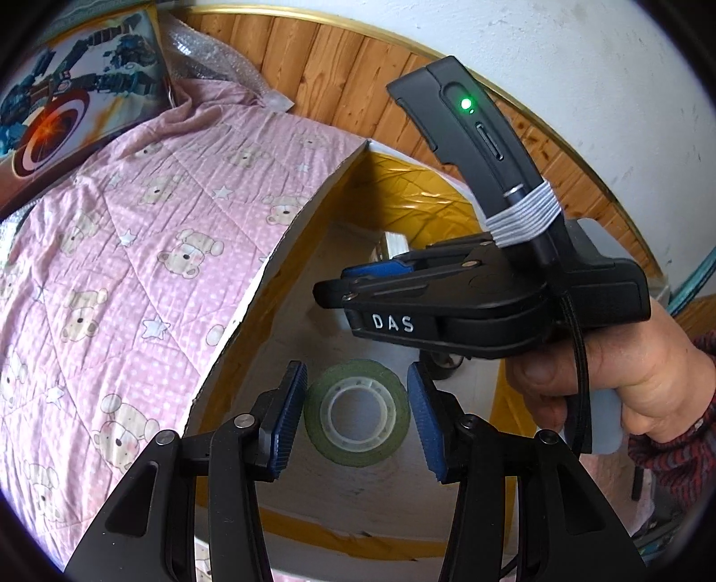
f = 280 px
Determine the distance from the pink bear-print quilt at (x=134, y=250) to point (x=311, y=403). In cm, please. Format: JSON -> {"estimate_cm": 25.5}
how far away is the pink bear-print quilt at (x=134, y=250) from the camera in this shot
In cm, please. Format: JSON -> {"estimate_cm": 21.8}
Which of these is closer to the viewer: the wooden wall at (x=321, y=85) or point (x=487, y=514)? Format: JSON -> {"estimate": "point (x=487, y=514)"}
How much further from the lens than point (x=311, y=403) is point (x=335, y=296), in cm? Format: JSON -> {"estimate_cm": 5.8}
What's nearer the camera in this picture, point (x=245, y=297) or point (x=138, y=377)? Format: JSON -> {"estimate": "point (x=245, y=297)"}
